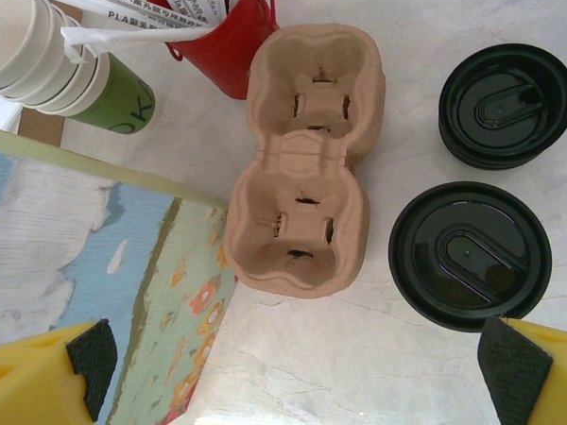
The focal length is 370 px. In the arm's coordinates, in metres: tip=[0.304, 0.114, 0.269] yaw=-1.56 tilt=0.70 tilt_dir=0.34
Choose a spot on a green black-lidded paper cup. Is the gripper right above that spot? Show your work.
Green black-lidded paper cup: pixel (471, 255)
Where the gripper would land: (369, 292)
Error right in the picture ≈ 0.066 m
Error up in the picture ≈ 0.026 m
Picture right, in the arm's axes = (cos(yaw), sin(yaw)) = (cos(-1.56), sin(-1.56)) = (0.011, -1.000)
Picture up, in the arm's axes = (-sin(yaw), cos(yaw)) = (1.000, 0.011)
Move = error right · picture right + error up · picture up = 0.066 · (0.011, -1.000) + 0.026 · (1.000, 0.011) = (0.027, -0.066) m
New position = tip + move = (0.304, 0.114) + (0.027, -0.066) = (0.331, 0.048) m
Length of the move = √(0.027² + (-0.066)²) = 0.071 m
Lined up (within 0.02 m)? 0.071 ≥ 0.02, so no
